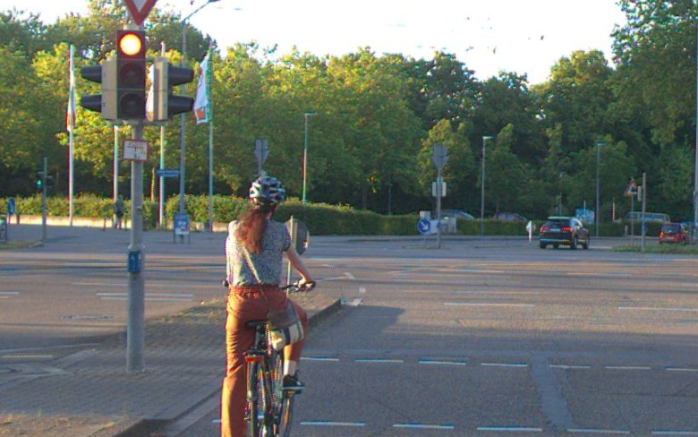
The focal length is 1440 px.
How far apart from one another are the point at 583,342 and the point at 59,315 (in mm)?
8216

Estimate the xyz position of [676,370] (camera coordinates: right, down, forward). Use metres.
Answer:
(3.56, 1.58, 15.47)

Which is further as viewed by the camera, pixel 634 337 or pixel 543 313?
pixel 543 313

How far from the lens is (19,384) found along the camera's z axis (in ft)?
44.9

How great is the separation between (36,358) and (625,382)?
637cm

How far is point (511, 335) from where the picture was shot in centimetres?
1929

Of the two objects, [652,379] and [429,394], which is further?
[652,379]

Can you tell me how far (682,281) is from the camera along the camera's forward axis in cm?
3140

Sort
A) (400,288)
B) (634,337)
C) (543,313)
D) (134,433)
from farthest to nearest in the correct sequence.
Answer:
1. (400,288)
2. (543,313)
3. (634,337)
4. (134,433)

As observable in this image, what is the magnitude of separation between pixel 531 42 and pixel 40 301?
17.7m

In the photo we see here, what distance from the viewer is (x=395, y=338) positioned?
18.5m

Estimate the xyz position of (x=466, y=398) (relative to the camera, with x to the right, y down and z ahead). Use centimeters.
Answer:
(105, 155, 1297)

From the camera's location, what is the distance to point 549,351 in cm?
1700

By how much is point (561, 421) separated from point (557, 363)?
4.34m

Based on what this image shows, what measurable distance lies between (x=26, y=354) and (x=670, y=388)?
23.9 feet

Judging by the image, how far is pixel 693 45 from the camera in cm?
6509

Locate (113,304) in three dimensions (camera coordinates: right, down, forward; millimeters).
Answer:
(-3765, 1325, 24171)

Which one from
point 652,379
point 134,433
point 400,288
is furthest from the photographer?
point 400,288

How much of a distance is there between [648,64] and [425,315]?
148 ft

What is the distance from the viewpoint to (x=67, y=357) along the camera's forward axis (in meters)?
16.1

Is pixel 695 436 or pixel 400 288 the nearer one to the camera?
pixel 695 436

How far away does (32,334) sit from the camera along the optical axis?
19.3 m

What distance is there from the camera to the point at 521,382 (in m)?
14.1
